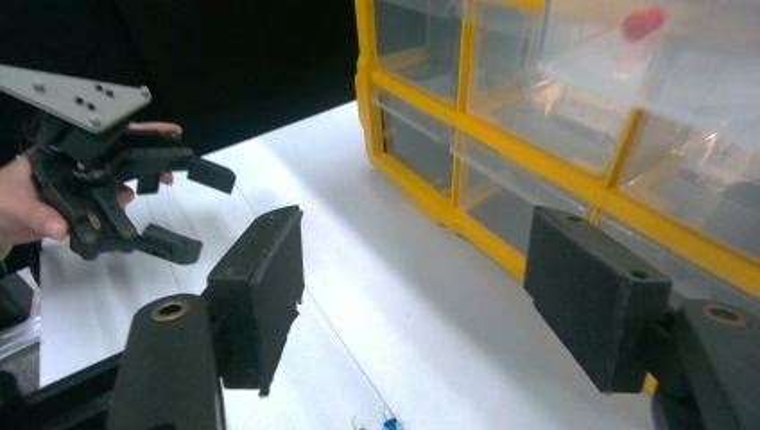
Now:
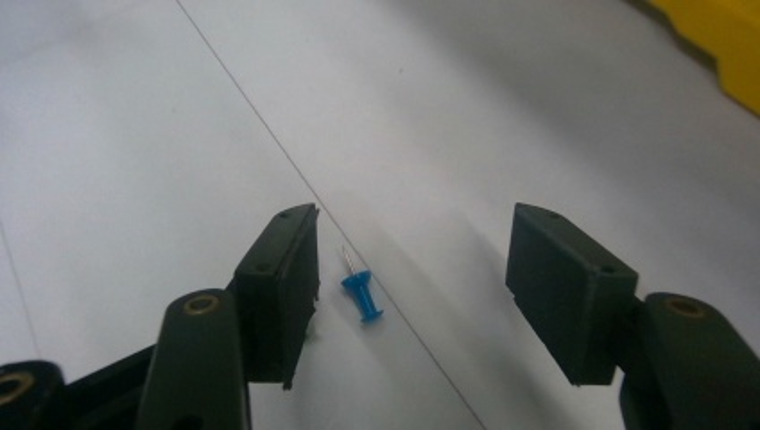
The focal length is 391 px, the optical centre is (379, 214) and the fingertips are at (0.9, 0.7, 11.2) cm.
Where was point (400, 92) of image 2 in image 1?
[409, 328]
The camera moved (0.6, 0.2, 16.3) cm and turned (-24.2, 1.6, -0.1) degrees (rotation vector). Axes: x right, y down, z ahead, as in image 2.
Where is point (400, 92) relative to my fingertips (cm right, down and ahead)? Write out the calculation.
Same point in image 1: (409, 328)
Lens distortion: small
Corrected for the turn = (409, 328) rotated by (24.2, -1.6, 0.1) degrees = (397, 159)
Shift in y = 159 - 92 = 67 px
Pixels from centre = 159 - 214 = -55 px
Depth = (focal length × move down - pixels from centre × move ahead) / shift = (391 × 0.2 - (-55) × 16.3) / 67 = (78.2 - (-896.5)) / 67 = 974.7 / 67 = 14.5 cm
Right of the camera = (x - centre x) × depth / focal length = (400 - 379) × 14.5 / 391 = 0.8 cm
Down from the camera = (y - centre y) × depth / focal length = (92 - 214) × 14.5 / 391 = -4.5 cm
Offset = (right, down, depth) - fingertips = (0.8, -4.5, 14.5) - (0.9, 0.7, 11.2) = (-0.1, -5.2, 3.3) cm
Between the fingers? no
